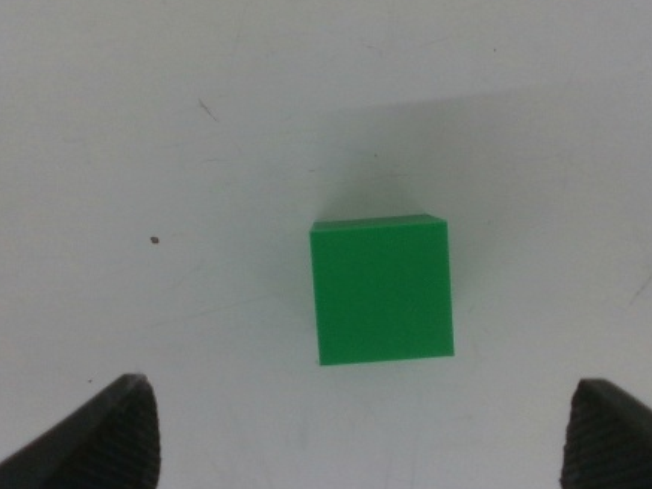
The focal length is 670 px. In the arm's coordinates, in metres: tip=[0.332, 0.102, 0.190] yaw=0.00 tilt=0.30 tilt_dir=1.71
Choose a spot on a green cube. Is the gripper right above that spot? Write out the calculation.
Green cube: at (381, 255)
Spot straight below the gripper: (362, 316)
Offset right in the image ≈ 0.007 m
Offset up in the image ≈ 0.022 m
Image right, in the arm's axes = (cos(yaw), sin(yaw)) = (cos(0.00), sin(0.00)) = (1.000, 0.000)
Image up, in the arm's axes = (-sin(yaw), cos(yaw)) = (0.000, 1.000)
Move = offset right × image right + offset up × image up = 0.007 × (1.000, 0.000) + 0.022 × (0.000, 1.000) = (0.007, 0.022) m
Goal = tip + move = (0.332, 0.102) + (0.007, 0.022) = (0.339, 0.124) m
Length of the move = √(0.007² + 0.022²) = 0.023 m
Lined up (within 0.02 m)? 0.023 ≥ 0.02, so no
